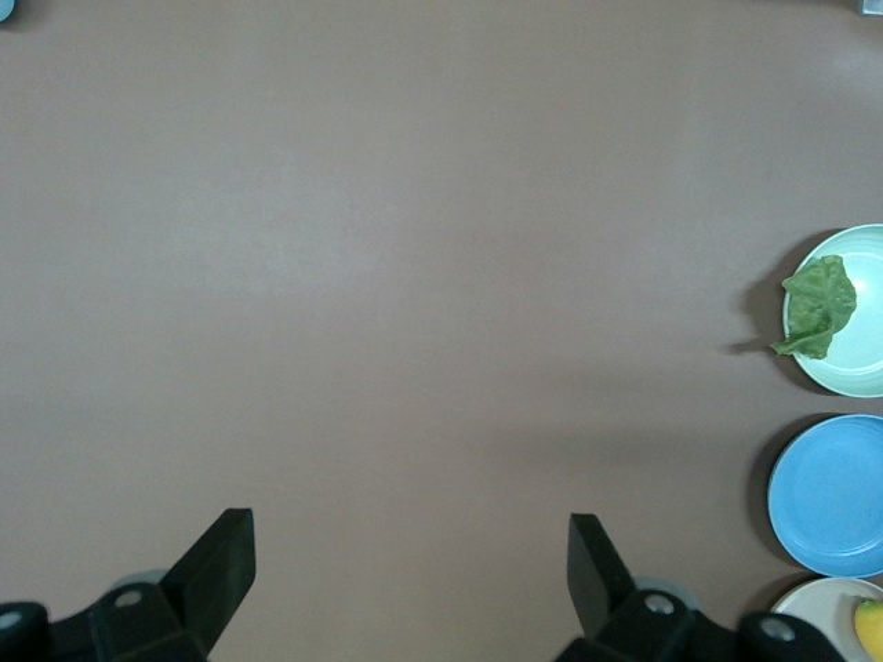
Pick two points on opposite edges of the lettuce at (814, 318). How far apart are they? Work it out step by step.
Real size ~ 11.6 cm
Edge pixels: (808, 357), (826, 256)
Size in the image = sqrt((826 - 808)**2 + (357 - 256)**2) = 103 px
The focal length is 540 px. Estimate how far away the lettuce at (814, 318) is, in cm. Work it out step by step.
Depth = focal length * real size / size in the image = 540 * 11.6 / 103 = 60.8 cm
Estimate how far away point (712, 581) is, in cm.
65.3
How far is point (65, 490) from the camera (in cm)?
64.5
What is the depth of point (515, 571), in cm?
65.2
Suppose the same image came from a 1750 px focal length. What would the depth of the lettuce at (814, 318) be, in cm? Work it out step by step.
Depth = focal length * real size / size in the image = 1750 * 11.6 / 103 = 197.1 cm
